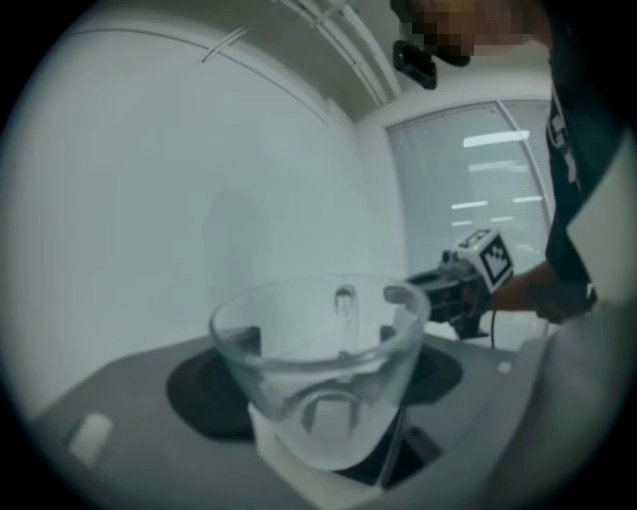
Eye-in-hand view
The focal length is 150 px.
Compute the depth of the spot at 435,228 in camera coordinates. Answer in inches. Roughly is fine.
About 34 in
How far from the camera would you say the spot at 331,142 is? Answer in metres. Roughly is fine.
About 0.87 m
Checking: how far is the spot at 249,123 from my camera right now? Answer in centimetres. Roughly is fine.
About 45 cm
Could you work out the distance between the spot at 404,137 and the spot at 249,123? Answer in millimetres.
About 1197 mm
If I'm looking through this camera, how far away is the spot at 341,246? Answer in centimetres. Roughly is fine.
About 84 cm
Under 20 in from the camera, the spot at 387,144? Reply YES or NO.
NO
